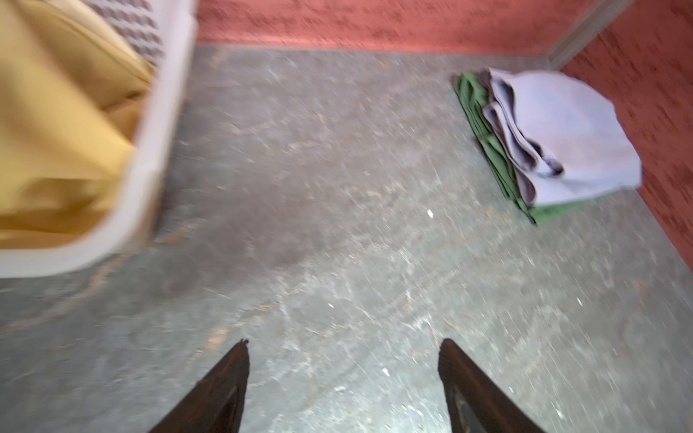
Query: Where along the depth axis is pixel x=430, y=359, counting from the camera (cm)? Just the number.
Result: 25.8
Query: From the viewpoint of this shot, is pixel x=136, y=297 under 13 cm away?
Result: No.
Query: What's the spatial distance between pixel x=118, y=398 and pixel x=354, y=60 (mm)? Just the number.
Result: 464
